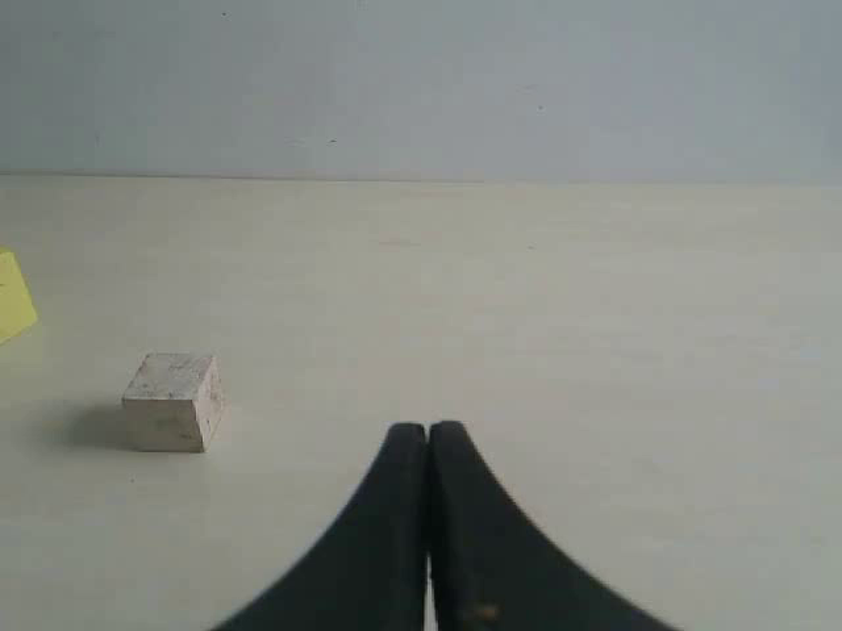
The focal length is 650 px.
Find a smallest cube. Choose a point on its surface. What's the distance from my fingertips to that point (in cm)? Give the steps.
Where the fingertips would meet: at (426, 472), depth ≈ 12.0 cm
Smallest cube: at (174, 404), depth ≈ 34.3 cm
Forward = object depth - fingertip depth = 34.3 - 12.0 = 22.3 cm
Right of the fingertips ≈ -13.0 cm
Down from the fingertips ≈ 2.6 cm
Distance = √(forward² + right² + down²) = √(22.3² + (-13.0)² + 2.6²) = 25.9 cm
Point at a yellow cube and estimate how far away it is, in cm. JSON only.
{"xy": [19, 314], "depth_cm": 45.4}
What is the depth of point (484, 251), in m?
0.555
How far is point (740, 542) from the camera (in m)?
0.313
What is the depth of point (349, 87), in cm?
63.0
